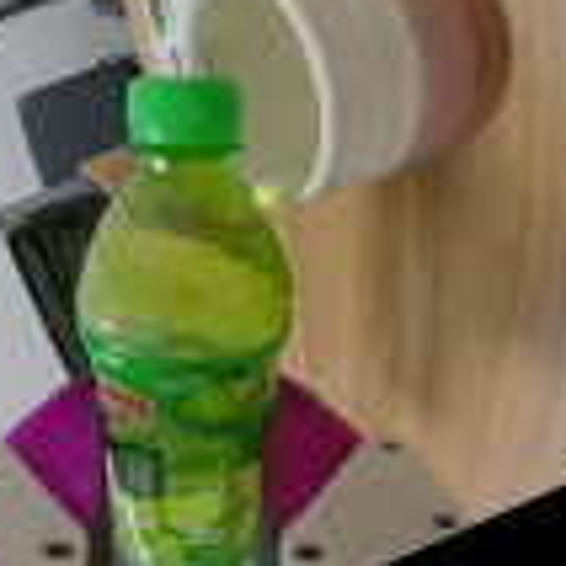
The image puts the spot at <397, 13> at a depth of 96 mm.
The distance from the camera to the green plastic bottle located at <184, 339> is 95 mm.
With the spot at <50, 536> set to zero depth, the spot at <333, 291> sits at 223 mm.
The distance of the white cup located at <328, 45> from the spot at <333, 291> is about 210 mm.
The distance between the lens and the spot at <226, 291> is 99 mm.
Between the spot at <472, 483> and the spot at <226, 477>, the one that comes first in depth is the spot at <226, 477>.
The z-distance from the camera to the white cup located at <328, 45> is 88 mm.
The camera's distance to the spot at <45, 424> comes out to 106 mm.
